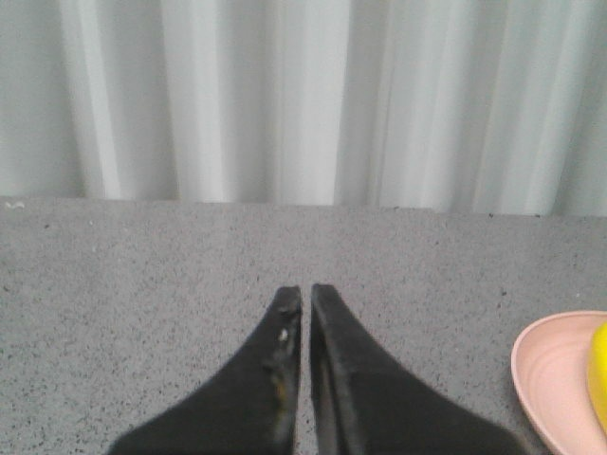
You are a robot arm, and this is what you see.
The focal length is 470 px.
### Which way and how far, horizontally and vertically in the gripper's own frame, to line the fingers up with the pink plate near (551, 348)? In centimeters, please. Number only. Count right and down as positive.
20.2, 16.6

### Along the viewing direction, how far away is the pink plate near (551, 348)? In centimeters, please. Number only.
37.9

